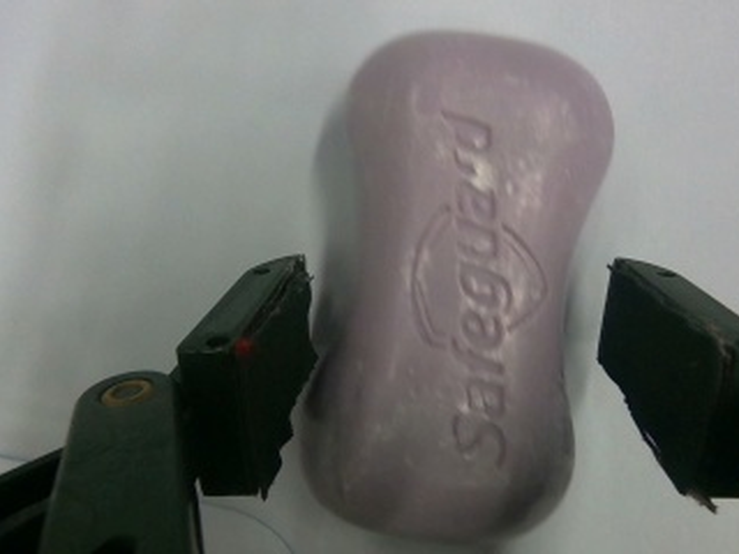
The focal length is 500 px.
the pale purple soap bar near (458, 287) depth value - 7.6 centimeters.
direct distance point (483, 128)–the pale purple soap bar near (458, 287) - 2.5 centimeters.
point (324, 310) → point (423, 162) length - 4.0 centimeters.
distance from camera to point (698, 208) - 11.2 centimeters.
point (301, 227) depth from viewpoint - 11.6 centimeters.
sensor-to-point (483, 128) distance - 7.7 centimeters.
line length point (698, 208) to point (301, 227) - 9.4 centimeters.
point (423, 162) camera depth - 7.7 centimeters.
